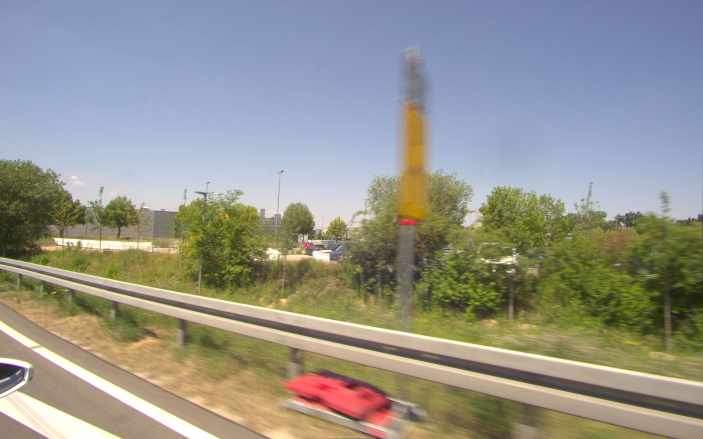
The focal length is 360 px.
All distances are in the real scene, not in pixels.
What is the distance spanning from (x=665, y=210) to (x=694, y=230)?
0.84 meters

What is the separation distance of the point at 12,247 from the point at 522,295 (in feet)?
113

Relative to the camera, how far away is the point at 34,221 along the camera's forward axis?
28.5m

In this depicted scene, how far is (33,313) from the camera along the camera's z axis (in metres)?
6.57

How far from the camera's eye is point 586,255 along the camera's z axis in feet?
39.7

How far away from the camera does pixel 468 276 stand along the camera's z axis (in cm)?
1291

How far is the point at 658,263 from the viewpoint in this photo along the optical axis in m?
10.8

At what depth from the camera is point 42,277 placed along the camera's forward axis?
7.84 meters

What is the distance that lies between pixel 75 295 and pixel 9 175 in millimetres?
28529

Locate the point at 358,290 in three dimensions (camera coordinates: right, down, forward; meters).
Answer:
(0.28, 2.66, 15.57)

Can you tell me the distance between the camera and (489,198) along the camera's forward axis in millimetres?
42005

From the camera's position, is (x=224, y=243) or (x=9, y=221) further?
(x=9, y=221)

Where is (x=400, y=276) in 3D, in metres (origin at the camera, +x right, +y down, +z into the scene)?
(1.99, 1.95, 14.61)

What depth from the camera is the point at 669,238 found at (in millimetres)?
11022

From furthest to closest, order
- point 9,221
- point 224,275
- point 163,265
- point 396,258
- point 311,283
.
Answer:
1. point 9,221
2. point 163,265
3. point 224,275
4. point 311,283
5. point 396,258

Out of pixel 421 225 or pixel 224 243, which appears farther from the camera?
pixel 224 243

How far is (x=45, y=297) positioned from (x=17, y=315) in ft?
3.74

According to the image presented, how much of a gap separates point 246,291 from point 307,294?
3.60m

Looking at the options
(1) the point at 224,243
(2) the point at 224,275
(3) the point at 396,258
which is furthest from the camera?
(1) the point at 224,243

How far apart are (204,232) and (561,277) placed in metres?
16.0

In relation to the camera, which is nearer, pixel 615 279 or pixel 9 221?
pixel 615 279

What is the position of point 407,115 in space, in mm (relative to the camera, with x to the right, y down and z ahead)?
(416, -795, 2678)

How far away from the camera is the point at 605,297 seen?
11305mm
